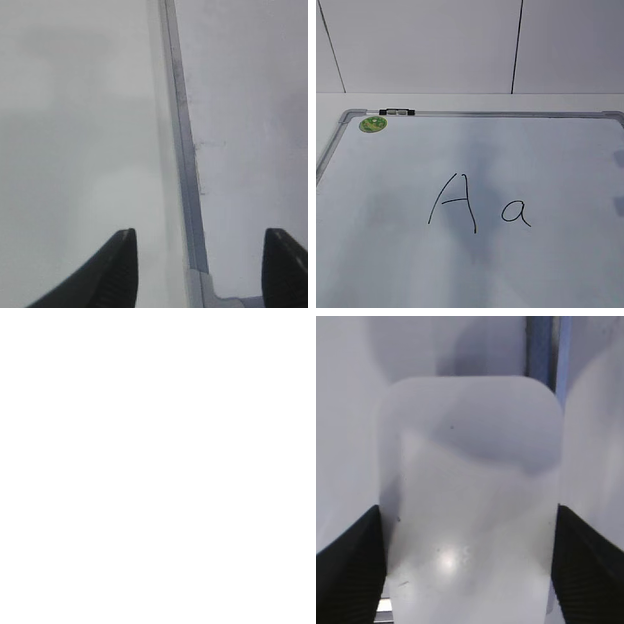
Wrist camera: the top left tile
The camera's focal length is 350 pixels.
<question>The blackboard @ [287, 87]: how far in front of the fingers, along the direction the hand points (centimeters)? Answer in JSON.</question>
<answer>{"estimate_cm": 29.9}</answer>
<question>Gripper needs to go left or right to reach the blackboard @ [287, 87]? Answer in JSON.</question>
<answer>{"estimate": "right"}</answer>
